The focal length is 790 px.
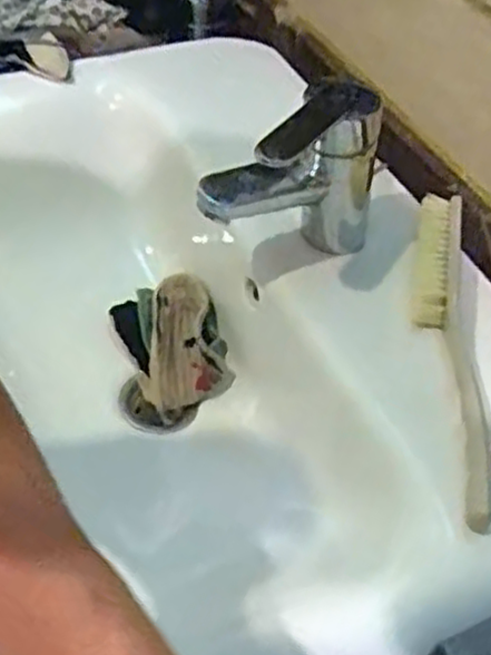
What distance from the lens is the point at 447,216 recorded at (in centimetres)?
53.1

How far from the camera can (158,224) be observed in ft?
2.147

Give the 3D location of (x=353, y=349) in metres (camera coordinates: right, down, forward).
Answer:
(0.069, 0.014, 0.512)

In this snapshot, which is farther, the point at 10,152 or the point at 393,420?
the point at 10,152

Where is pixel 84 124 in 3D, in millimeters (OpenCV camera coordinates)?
(-135, -168, 661)

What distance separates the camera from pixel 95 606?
230mm

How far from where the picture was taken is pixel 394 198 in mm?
592

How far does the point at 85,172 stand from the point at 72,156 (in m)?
0.017

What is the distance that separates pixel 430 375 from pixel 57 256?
1.105ft

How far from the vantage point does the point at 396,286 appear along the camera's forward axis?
517 millimetres

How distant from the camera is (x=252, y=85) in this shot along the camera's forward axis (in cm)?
68.7

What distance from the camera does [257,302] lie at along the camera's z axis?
58.3 centimetres

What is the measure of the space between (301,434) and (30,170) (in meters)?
0.323

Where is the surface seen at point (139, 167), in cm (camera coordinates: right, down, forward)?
(-8.7, -13.0, 65.3)

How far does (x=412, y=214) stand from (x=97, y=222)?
0.862ft

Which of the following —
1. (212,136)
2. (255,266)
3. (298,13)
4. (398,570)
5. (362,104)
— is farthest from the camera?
(298,13)

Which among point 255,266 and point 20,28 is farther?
point 20,28

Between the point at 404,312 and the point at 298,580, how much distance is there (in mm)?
180

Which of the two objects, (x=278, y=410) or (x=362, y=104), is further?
(x=278, y=410)

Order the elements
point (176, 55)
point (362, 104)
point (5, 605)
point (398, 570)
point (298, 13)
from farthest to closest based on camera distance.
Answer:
point (298, 13), point (176, 55), point (362, 104), point (398, 570), point (5, 605)

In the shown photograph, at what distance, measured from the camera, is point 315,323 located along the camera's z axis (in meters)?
0.530

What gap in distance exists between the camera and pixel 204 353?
1.974 ft

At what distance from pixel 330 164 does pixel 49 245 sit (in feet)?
0.908
